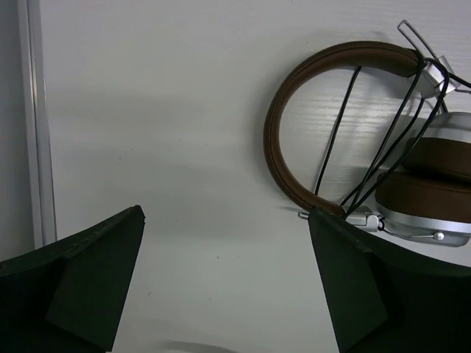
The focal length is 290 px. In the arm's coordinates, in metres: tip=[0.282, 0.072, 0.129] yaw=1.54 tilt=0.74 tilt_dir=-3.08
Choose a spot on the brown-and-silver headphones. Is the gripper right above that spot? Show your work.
Brown-and-silver headphones: pixel (424, 201)
Where the gripper would land: (242, 179)
Error right in the picture ≈ 0.131 m
Error up in the picture ≈ -0.007 m
Picture right, in the arm's axes = (cos(yaw), sin(yaw)) = (cos(1.54), sin(1.54)) = (0.031, 1.000)
Picture up, in the arm's axes = (-sin(yaw), cos(yaw)) = (-1.000, 0.031)
Move = error right × picture right + error up × picture up = 0.131 × (0.031, 1.000) + (-0.007) × (-1.000, 0.031) = (0.011, 0.131) m
New position = tip + move = (0.282, 0.072) + (0.011, 0.131) = (0.293, 0.203) m
Length of the move = √(0.011² + 0.131²) = 0.131 m
Lined up (within 0.02 m)? 0.131 ≥ 0.02, so no
